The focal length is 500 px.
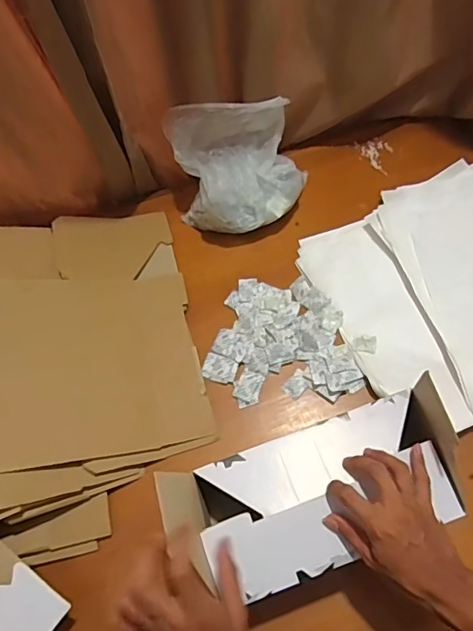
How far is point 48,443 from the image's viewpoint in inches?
26.06

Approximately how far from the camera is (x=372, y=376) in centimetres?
71.3

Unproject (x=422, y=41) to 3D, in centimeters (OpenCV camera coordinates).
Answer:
(29.5, -43.6, 80.1)

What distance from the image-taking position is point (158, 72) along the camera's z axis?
2.479 ft

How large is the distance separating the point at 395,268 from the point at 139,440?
46.7 centimetres

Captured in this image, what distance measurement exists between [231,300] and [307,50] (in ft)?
1.315

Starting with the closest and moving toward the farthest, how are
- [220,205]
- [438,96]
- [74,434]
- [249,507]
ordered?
[249,507], [74,434], [220,205], [438,96]

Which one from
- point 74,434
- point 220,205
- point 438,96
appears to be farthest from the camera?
point 438,96

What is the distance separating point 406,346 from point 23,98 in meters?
0.622

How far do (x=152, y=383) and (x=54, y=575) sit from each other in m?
0.271

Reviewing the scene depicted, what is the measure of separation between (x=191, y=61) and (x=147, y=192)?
263 mm

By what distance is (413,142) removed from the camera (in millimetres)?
928

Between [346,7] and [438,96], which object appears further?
[438,96]

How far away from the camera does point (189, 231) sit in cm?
86.5

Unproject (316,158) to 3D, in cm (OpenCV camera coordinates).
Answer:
(14.4, -28.1, 90.3)

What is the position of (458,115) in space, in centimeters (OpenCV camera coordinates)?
(38.8, -35.0, 88.1)

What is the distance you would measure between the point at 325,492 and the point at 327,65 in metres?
0.640

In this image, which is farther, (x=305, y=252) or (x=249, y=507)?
(x=305, y=252)

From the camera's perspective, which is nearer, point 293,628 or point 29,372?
point 293,628

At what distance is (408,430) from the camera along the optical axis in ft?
1.934

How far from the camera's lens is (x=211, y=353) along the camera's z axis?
759mm

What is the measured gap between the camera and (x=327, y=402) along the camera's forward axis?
2.337ft

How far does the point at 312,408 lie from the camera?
71.1 cm
